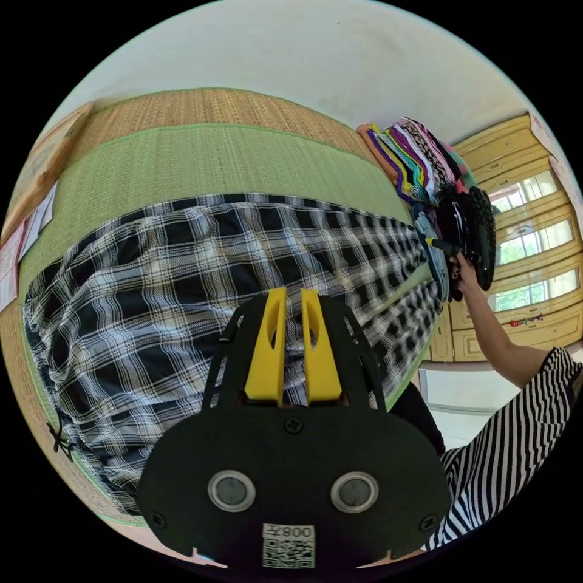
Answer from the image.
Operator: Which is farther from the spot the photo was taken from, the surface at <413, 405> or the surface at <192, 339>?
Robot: the surface at <413, 405>
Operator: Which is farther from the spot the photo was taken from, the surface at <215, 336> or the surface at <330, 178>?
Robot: the surface at <330, 178>
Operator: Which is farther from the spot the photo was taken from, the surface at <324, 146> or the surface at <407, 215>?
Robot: the surface at <407, 215>
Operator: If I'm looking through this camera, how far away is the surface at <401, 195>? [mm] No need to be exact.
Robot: 507 mm
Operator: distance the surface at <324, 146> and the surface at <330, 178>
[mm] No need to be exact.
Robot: 132 mm
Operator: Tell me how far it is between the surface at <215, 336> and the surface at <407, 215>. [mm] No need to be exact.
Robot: 677 mm
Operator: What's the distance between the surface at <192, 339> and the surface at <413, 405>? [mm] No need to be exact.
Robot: 447 mm
